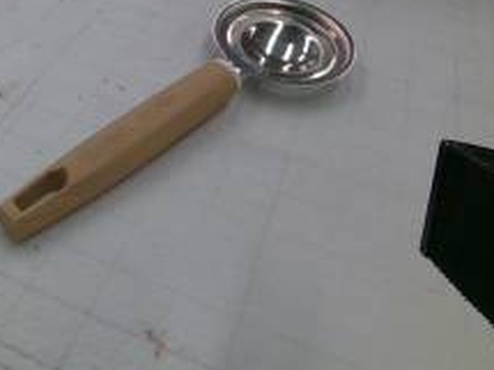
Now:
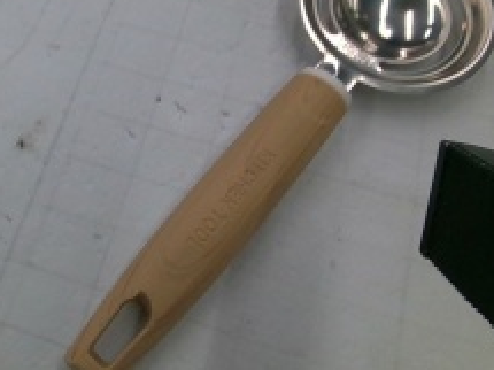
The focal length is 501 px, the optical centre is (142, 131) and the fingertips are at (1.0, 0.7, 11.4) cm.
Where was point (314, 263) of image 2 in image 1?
[203, 186]
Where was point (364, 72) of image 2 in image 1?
[256, 72]
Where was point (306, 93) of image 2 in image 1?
[207, 69]
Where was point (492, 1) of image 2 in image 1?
[349, 40]
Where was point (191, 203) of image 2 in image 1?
[112, 123]
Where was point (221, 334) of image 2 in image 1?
[121, 221]
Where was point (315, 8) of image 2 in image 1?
[226, 37]
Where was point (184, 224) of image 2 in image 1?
[104, 132]
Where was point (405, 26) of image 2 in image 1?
[287, 52]
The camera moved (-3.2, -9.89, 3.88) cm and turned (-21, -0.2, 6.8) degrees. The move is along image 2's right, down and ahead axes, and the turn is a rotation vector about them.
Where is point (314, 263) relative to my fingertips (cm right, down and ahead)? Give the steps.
Same point in image 1: (203, 186)
Lens distortion: small
With the camera's turn undone = (203, 186) rotated by (21, 0.2, -6.8) degrees = (202, -8)
Parallax in y = -8 - 263 = -271 px
Pixels from centre = -8 - 131 = -139 px
Depth = (focal length * move down - pixels from centre * move ahead) / parallax = (501 * (-9.89) - (-139) * 3.88) / (-271) = (-4954.89 - (-539.32)) / (-271) = -4415.57 / (-271) = 16.3 cm
Right of the camera = (x - centre x) * depth / focal length = (314 - 142) * 16.3 / 501 = 5.6 cm
Down from the camera = (y - centre y) * depth / focal length = (263 - 131) * 16.3 / 501 = 4.3 cm
Offset = (right, down, depth) - fingertips = (5.6, 4.3, 16.3) - (1.0, 0.7, 11.4) = (4.6, 3.6, 4.9) cm
Would the fingertips close on that exact spot? no
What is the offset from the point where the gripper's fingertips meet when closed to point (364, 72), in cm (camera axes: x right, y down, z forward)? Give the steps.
Same point in image 1: (256, 72)
Lens distortion: small
With the camera's turn undone = (256, 72) rotated by (21, 0.2, -6.8) degrees = (252, -148)
Parallax in y = -148 - 72 = -220 px
Pixels from centre = -148 - 131 = -279 px
Depth = (focal length * move down - pixels from centre * move ahead) / parallax = (501 * (-9.89) - (-279) * 3.88) / (-220) = (-4954.89 - (-1082.52)) / (-220) = -3872.37 / (-220) = 17.6 cm
Right of the camera = (x - centre x) * depth / focal length = (364 - 142) * 17.6 / 501 = 7.8 cm
Down from the camera = (y - centre y) * depth / focal length = (72 - 131) * 17.6 / 501 = -2.1 cm
Offset = (right, down, depth) - fingertips = (7.8, -2.1, 17.6) - (1.0, 0.7, 11.4) = (6.8, -2.8, 6.2) cm
Would the fingertips close on that exact spot? no
